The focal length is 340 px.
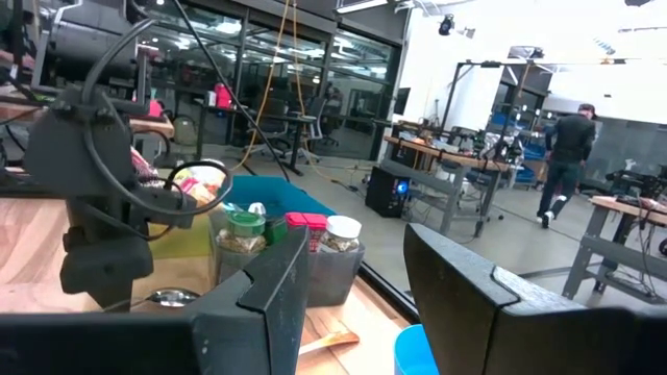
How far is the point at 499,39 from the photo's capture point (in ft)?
16.008

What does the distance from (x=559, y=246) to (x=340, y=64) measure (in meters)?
3.743

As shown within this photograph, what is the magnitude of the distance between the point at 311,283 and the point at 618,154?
6.159m

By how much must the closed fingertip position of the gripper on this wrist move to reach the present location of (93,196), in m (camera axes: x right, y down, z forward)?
(-0.201, -0.009, 0.158)

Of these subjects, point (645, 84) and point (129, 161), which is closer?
point (129, 161)

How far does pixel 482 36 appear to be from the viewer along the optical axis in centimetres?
492.6

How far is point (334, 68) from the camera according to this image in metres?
5.070

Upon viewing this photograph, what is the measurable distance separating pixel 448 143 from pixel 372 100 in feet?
7.119

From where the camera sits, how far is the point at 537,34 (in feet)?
15.351

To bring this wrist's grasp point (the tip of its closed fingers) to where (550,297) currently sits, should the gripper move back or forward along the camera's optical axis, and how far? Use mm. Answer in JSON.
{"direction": "back", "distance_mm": 48}

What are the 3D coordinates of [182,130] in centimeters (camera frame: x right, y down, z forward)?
(-187.9, -67.8, 423.8)

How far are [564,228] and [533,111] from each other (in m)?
1.952

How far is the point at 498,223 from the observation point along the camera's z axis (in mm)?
4211

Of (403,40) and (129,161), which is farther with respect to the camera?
(403,40)

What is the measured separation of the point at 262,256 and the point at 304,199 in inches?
24.68

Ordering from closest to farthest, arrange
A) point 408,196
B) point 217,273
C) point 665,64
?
point 217,273
point 408,196
point 665,64

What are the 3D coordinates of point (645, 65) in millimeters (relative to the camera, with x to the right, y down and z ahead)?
(4144, -1577, 4416)

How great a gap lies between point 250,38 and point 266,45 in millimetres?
212

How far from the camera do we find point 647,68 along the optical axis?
14.532 feet

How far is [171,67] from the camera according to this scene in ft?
13.080

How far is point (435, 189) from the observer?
11.034ft

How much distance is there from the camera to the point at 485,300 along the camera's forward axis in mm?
62

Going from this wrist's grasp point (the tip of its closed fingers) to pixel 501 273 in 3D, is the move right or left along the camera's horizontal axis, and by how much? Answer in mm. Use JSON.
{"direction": "right", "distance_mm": 25}

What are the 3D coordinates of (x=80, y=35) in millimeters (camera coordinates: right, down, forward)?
(-212, -125, 281)

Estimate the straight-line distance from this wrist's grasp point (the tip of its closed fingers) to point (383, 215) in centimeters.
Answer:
363.2

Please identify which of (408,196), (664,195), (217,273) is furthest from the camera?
(408,196)

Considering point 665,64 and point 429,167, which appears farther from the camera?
point 665,64
